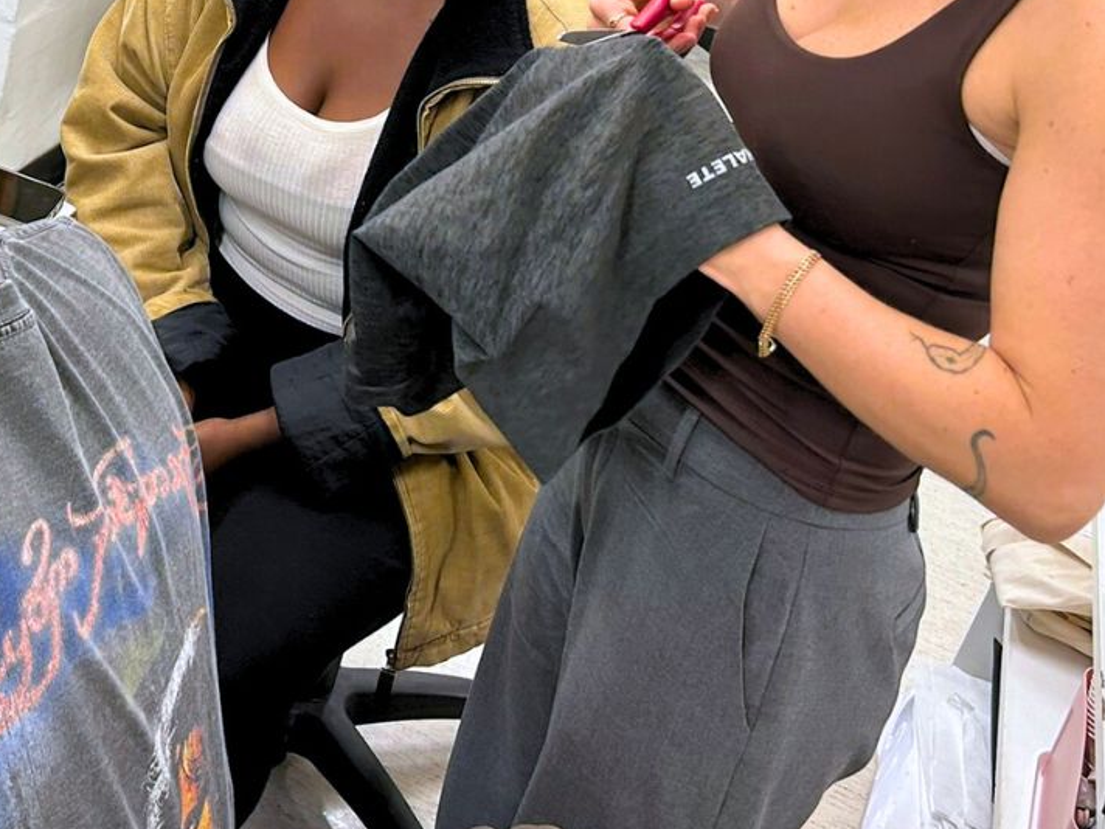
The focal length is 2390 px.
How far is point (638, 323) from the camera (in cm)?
150.5
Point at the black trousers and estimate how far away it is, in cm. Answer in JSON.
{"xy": [287, 550], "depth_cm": 199.0}
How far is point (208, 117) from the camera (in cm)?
210.1
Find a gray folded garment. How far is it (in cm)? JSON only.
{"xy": [556, 246], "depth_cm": 149.9}
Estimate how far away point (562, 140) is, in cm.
149.8
